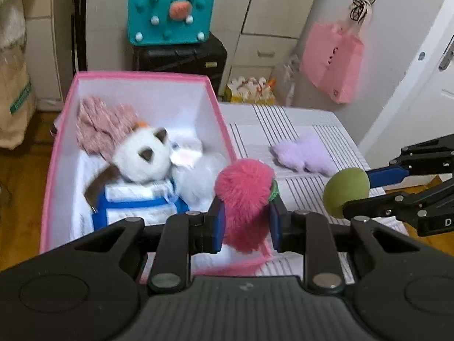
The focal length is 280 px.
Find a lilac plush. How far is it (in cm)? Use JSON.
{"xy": [302, 156], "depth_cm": 46.3}
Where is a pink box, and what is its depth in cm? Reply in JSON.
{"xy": [57, 167], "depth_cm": 24.3}
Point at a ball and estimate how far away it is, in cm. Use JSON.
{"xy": [347, 187], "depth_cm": 21.7}
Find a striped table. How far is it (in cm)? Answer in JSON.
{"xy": [278, 126], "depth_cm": 55.6}
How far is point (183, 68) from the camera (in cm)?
97.8
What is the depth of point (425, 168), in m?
0.223
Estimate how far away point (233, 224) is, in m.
0.138
